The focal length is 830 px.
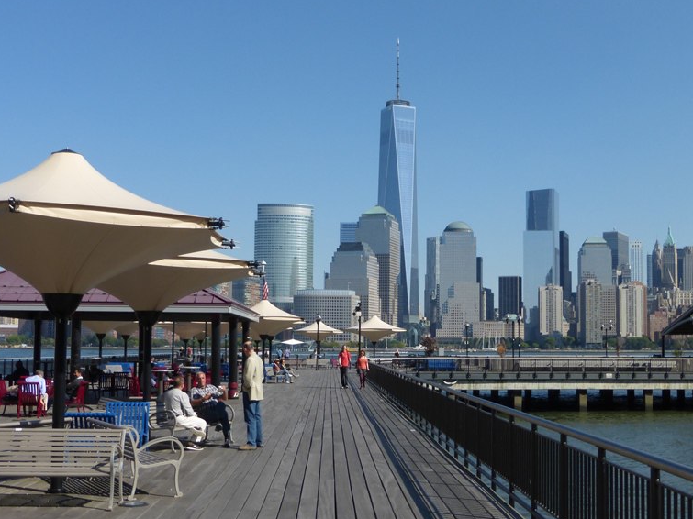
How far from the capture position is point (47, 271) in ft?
28.8

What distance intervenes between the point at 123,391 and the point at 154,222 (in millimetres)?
13082

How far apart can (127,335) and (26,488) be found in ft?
121

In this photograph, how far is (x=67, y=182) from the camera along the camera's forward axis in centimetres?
868

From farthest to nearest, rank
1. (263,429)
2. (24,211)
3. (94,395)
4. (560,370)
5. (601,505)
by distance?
(560,370) → (94,395) → (263,429) → (24,211) → (601,505)

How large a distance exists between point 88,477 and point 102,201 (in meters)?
2.87

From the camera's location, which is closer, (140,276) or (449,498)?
(449,498)

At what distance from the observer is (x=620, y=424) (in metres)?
36.9

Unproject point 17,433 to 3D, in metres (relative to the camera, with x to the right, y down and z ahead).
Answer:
(-2.98, 1.58, 7.68)

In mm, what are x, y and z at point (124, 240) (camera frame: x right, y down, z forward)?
(-2259, -188, 8631)

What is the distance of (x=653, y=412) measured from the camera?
43163mm

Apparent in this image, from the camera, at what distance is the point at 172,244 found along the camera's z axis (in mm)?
9239

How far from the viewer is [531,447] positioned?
711 cm

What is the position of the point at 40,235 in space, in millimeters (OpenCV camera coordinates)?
(-2963, -232, 8265)

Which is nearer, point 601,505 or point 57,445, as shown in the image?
point 601,505

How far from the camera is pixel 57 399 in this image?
8.81 m

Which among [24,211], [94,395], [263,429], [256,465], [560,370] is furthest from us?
[560,370]

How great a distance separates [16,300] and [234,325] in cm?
698

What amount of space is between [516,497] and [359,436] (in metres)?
6.57

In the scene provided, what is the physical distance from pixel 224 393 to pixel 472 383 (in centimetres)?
2293

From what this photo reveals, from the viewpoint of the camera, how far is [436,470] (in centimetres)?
1011

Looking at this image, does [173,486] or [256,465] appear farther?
[256,465]

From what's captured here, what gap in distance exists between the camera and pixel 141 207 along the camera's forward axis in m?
8.33
